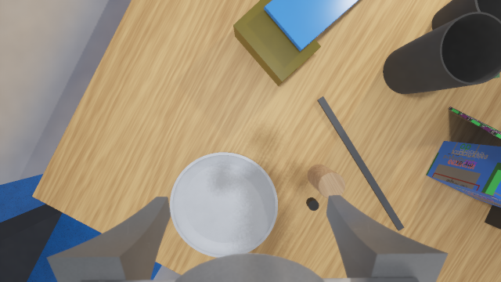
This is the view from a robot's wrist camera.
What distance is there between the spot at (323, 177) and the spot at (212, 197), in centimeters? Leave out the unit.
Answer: 18
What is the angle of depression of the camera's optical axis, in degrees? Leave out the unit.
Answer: 85
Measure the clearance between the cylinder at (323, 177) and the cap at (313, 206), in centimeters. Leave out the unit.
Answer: 2
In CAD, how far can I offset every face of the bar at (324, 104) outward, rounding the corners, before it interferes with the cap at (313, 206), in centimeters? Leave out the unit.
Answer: 9
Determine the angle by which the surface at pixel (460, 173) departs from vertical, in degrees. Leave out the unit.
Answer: 0
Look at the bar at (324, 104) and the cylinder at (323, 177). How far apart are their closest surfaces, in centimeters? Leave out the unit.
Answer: 4
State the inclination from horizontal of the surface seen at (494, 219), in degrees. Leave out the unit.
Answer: 90
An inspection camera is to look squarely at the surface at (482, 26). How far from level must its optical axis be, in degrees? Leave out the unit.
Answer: 0
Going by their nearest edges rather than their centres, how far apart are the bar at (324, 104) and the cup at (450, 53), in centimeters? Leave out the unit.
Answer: 10
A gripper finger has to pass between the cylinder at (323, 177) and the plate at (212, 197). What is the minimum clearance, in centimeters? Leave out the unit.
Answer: 6
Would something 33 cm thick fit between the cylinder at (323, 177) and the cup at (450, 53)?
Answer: no
